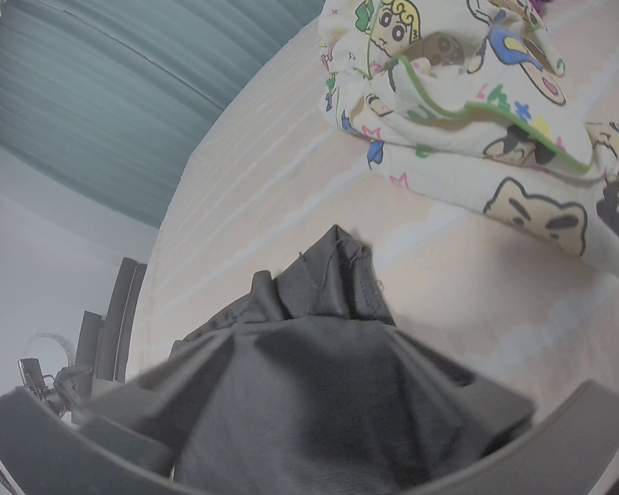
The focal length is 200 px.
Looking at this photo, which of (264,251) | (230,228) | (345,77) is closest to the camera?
(345,77)

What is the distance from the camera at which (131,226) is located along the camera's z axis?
177.0 cm

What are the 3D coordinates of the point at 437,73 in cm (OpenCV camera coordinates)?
(6.7, -8.6, 7.2)

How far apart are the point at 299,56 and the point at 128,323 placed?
232.9cm

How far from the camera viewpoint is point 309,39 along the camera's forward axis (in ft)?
1.451

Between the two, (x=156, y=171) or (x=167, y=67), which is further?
(x=156, y=171)

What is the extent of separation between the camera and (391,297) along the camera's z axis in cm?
11.0

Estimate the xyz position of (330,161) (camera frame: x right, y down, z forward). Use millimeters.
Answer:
(20, -80, 182)

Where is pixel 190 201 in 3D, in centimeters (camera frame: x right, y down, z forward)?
(-34.7, -12.9, 53.4)

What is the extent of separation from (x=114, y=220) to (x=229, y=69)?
190.9cm

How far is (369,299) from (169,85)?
170.1 centimetres

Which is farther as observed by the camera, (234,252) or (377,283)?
(234,252)

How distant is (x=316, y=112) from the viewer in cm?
23.2

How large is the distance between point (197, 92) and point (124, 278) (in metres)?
1.836

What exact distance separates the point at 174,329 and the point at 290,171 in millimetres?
324

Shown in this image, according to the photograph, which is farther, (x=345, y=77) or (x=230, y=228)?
(x=230, y=228)

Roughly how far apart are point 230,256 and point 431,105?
0.244m

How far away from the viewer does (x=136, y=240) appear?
5.829ft

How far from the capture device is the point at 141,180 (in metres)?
1.495

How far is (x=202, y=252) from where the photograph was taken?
0.318 meters

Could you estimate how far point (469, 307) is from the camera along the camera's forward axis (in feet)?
0.268

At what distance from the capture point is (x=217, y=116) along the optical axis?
4.029 ft

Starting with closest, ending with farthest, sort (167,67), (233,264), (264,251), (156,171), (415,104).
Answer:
(415,104) < (264,251) < (233,264) < (167,67) < (156,171)
